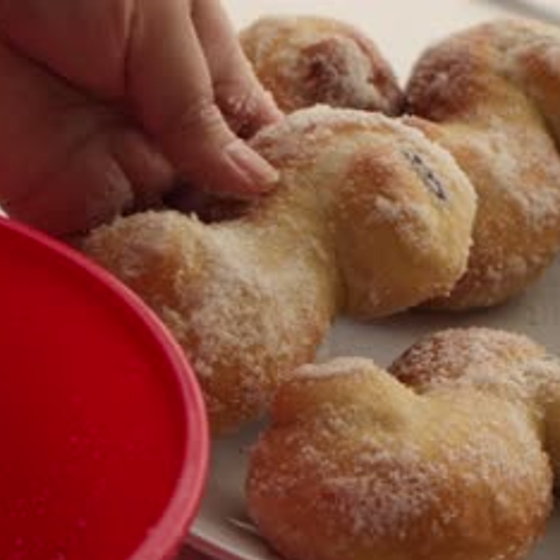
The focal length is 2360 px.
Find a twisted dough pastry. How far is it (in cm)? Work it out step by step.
Position in the image: (297, 252)
Edge pixels: (163, 319), (460, 171)
Apparent size = √((460 − 163)² + (319 − 171)²) = 332 px
Physical size ≈ 8.5 cm
Depth = focal length × physical size ÷ apparent size = 2360 × 8.5 ÷ 332 = 60.4 cm
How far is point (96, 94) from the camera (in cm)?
65.0
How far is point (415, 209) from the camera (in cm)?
60.3
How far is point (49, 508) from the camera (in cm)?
54.9
